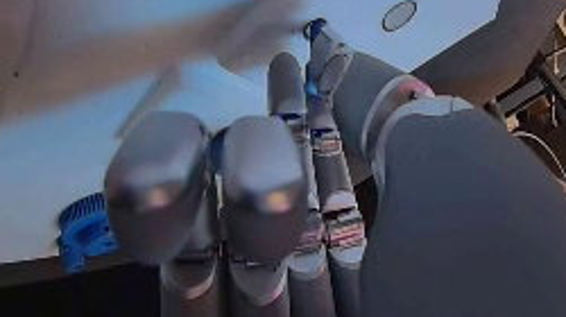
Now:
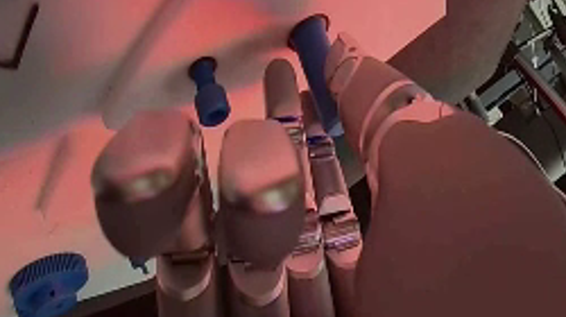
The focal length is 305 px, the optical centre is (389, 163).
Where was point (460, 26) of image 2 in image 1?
[503, 31]
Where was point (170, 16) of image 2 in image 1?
out of view
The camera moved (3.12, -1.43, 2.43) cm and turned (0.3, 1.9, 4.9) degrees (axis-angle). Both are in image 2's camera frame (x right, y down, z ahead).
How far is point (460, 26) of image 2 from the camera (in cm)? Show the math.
Same point in image 1: (503, 31)
Lens distortion: too large to triangulate
Depth by eye ≈ 27.3 cm
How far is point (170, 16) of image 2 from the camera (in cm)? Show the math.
Same point in image 1: out of view, so can't triangulate
Depth by eye ≈ 8.1 cm
